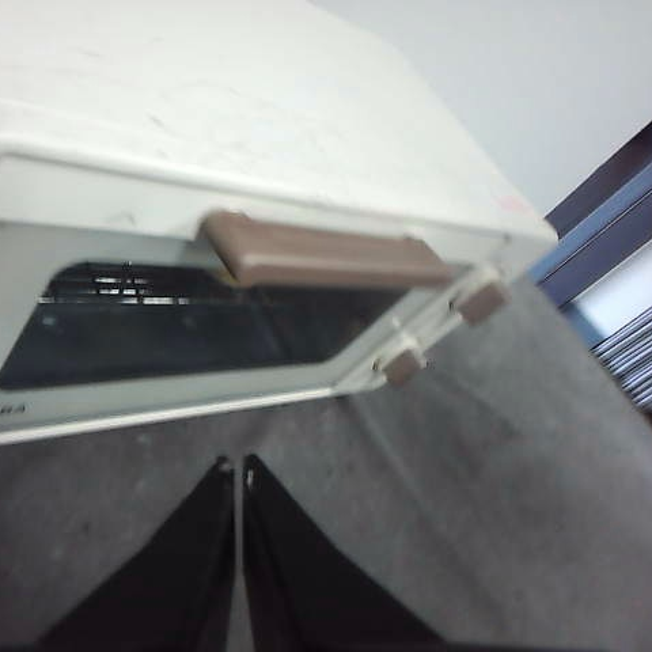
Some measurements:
to reach the oven @ 203,260 the gripper should move how much each direction in its frame Go 1.4 cm to the left, 1.4 cm up and 11.3 cm forward.
